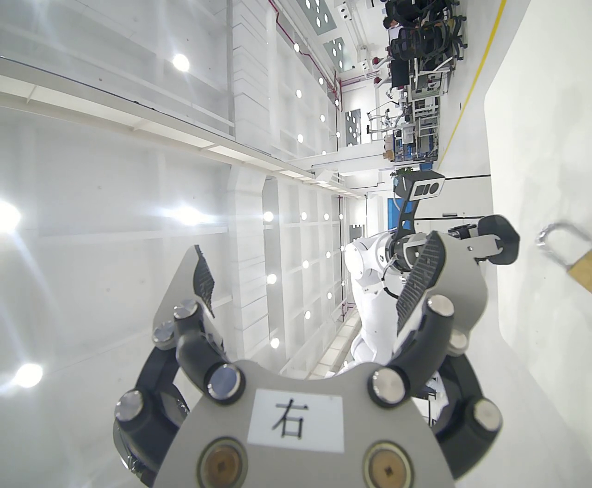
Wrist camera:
Distance from camera to pixel column 310, row 160: does it exceed 11m? Write 1 for yes and 0 for no.
=> 0
camera to pixel column 333, row 140 distance pls
=> 6.54m
Distance from pixel column 310, row 160 to pixel column 372, row 39?
=> 3.35m
What's the camera depth reading for pixel column 265, row 240?
=> 4.85m
Give me the depth of pixel column 372, row 39.
=> 5.16m
Next, the distance between pixel column 308, row 205 and pixel column 93, row 398.
=> 5.32m
What is the depth value of pixel column 308, row 205?
=> 5.83m
dist pixel column 265, row 240 to pixel column 333, row 140?
=> 3.81m
